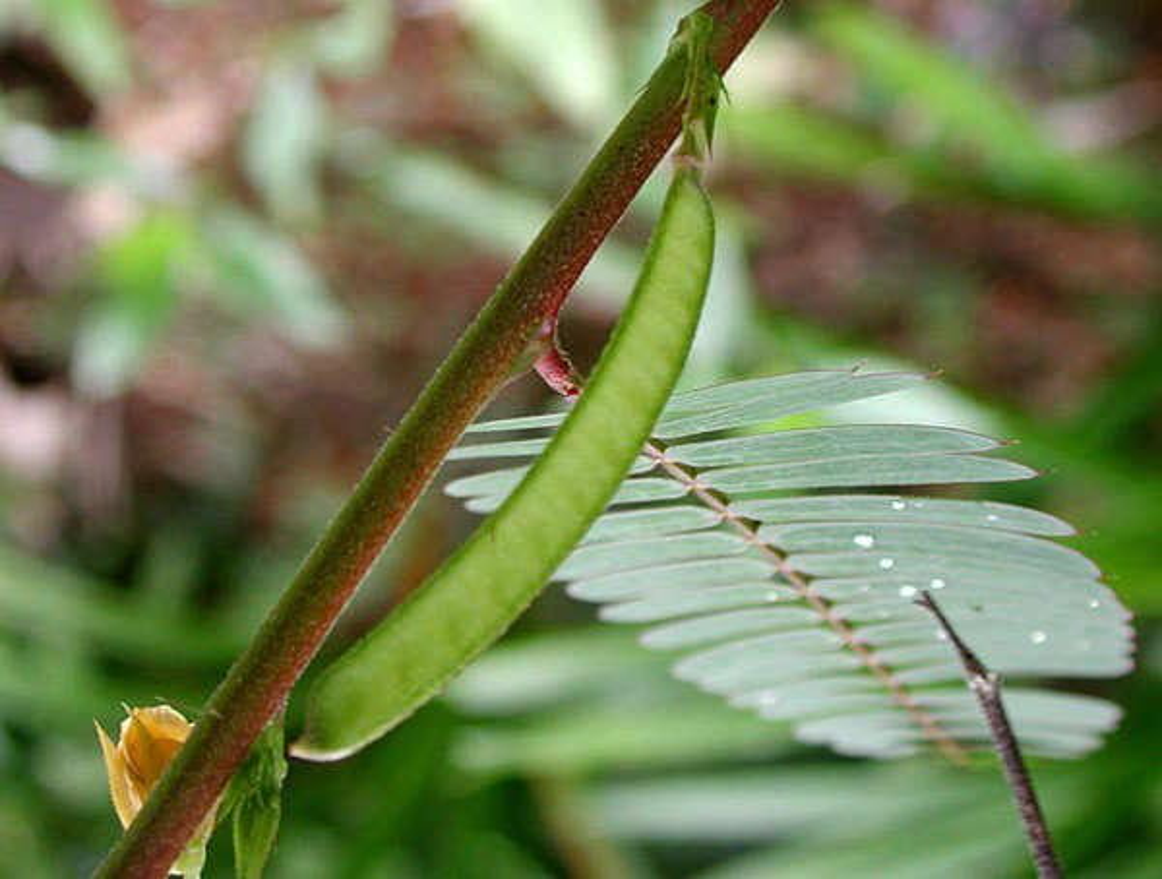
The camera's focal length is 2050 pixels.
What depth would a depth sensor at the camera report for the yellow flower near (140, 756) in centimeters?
Roughly 11.9 centimeters from the viewpoint.
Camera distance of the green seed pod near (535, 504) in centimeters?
The camera is 10.6 centimeters from the green seed pod near (535, 504).
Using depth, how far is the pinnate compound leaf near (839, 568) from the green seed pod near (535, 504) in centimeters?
That's roughly 3.6 centimeters.
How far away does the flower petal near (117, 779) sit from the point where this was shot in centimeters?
Its depth is about 11.9 centimeters.
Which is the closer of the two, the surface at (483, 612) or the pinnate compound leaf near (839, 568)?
It's the surface at (483, 612).
